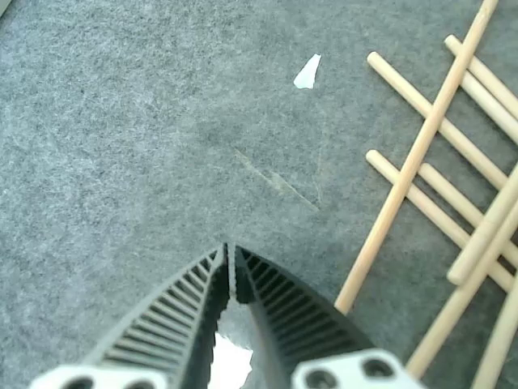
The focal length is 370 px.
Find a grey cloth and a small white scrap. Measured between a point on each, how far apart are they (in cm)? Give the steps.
Grey cloth: at (160, 135), depth ≈ 15.2 cm
Small white scrap: at (304, 80), depth ≈ 14.8 cm
Difference across the image ≈ 6.3 cm
Depth difference = 15.2 − 14.8 = 0.4 cm
Distance = √(difference across the image² + depth difference²) = √(6.3² + 0.4²) = 6.3 cm
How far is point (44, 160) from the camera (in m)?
0.156
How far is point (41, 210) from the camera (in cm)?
15.2
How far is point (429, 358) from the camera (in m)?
0.127
